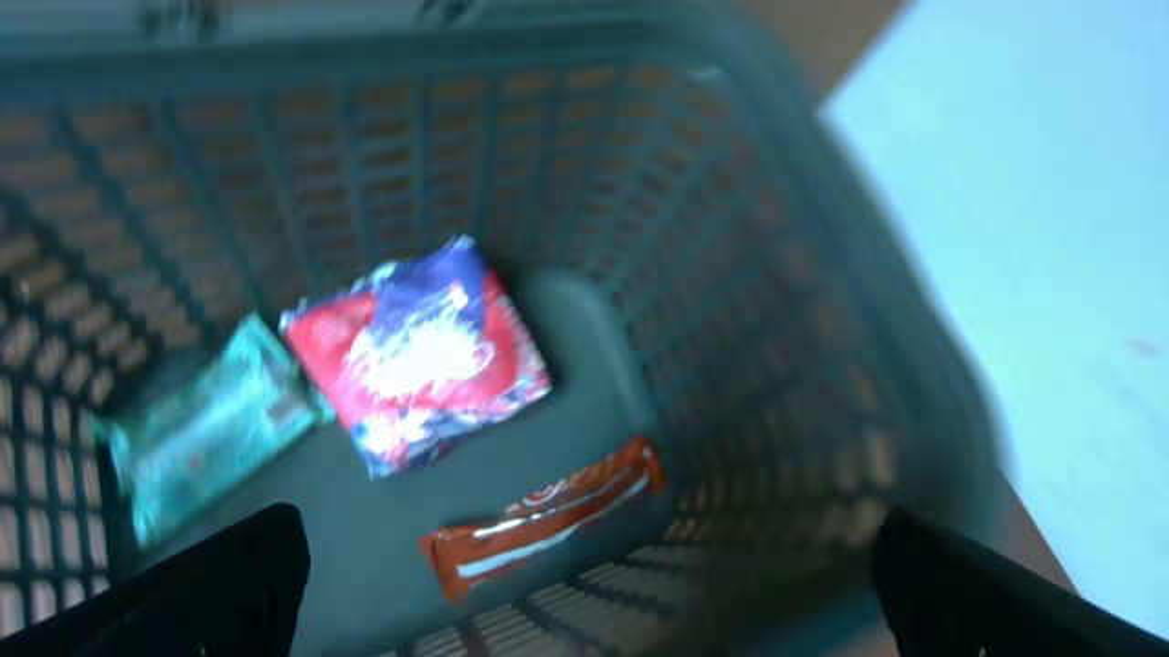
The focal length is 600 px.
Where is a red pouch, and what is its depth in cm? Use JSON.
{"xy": [477, 553], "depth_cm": 39.0}
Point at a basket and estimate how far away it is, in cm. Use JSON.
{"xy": [587, 134], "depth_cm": 33.8}
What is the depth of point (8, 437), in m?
0.29
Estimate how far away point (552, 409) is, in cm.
44.6
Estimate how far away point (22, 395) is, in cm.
30.0
